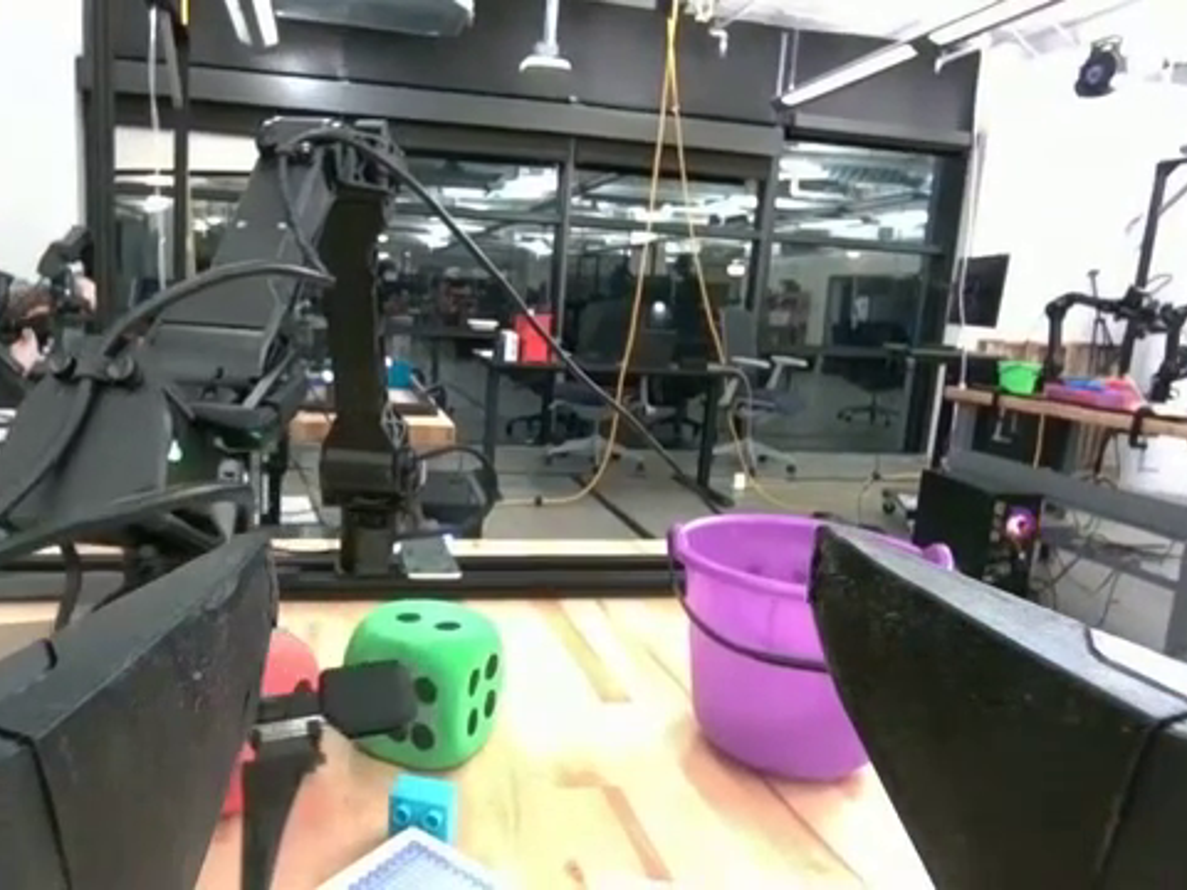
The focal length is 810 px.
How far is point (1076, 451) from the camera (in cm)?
318.1
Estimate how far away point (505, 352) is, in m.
3.796
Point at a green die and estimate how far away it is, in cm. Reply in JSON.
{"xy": [433, 634], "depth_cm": 48.2}
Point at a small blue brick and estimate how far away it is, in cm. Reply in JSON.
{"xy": [424, 794], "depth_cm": 39.9}
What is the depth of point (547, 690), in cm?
58.5
